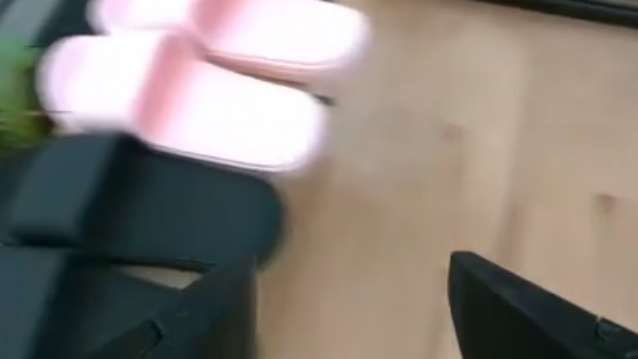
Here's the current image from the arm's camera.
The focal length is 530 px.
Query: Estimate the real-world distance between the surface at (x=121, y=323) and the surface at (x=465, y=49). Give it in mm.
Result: Looks like 523 millimeters.
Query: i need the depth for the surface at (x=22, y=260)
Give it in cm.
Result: Somewhere near 33.5 centimeters.
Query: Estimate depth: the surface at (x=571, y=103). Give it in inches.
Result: The depth is 24.6 inches.
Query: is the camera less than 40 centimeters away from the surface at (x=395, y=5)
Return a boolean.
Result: False
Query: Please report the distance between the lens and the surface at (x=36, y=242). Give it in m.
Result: Around 0.350 meters.
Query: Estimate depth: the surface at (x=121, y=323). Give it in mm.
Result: The depth is 341 millimeters.
